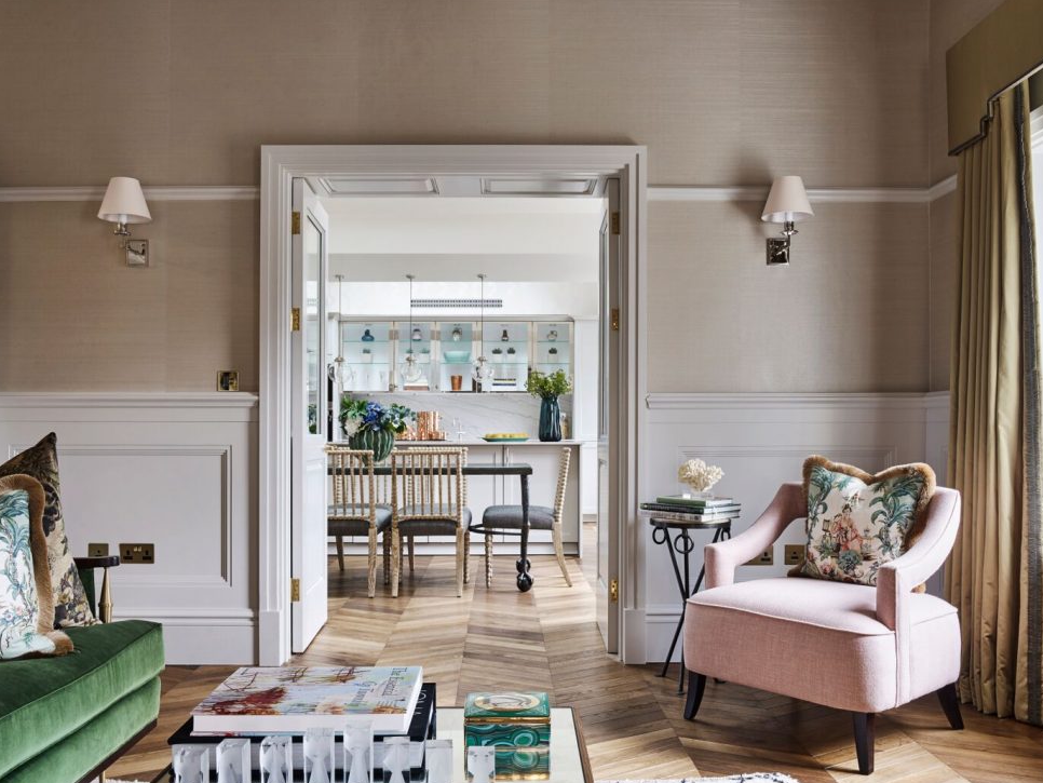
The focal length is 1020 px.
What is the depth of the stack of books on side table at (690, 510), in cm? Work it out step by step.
Edges: (640, 507), (740, 510)
True span ≈ 37.1 cm
Span in the image = √((740 - 640)² + (510 - 507)²) = 100 px
Depth = focal length × true span / span in the image = 1020 × 37.1 / 100 = 378.4 cm
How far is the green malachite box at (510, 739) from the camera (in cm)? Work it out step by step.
Edges: (507, 691), (507, 780)
True span ≈ 16.0 cm
Span in the image = 780 - 691 = 89 px
Depth = focal length × true span / span in the image = 1020 × 16.0 / 89 = 183.4 cm
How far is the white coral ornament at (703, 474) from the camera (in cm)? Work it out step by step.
Edges: (684, 461), (714, 487)
True span ≈ 15.1 cm
Span in the image = √((714 - 684)² + (487 - 461)²) = 40 px
Depth = focal length × true span / span in the image = 1020 × 15.1 / 40 = 385.1 cm
